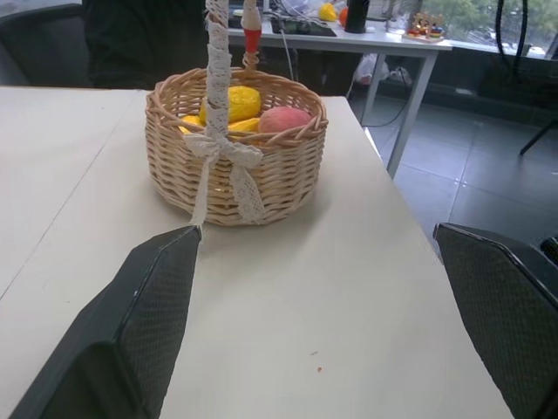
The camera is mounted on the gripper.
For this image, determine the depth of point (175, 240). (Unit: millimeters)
Its depth is about 82mm.

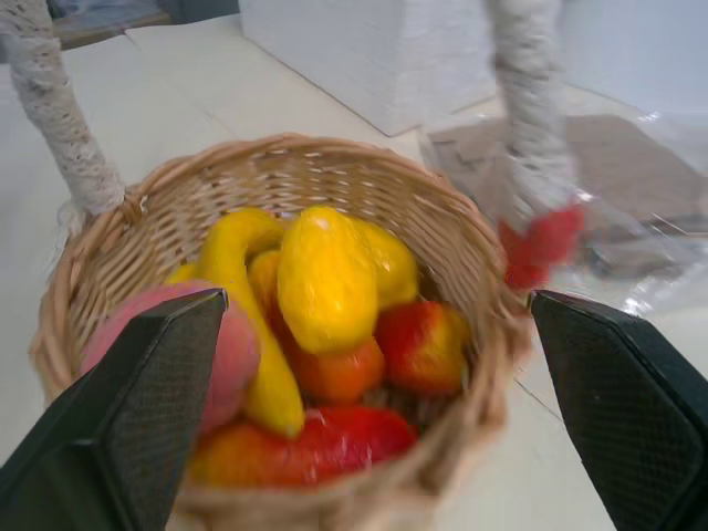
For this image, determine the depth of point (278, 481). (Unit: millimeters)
Its depth is about 159mm.

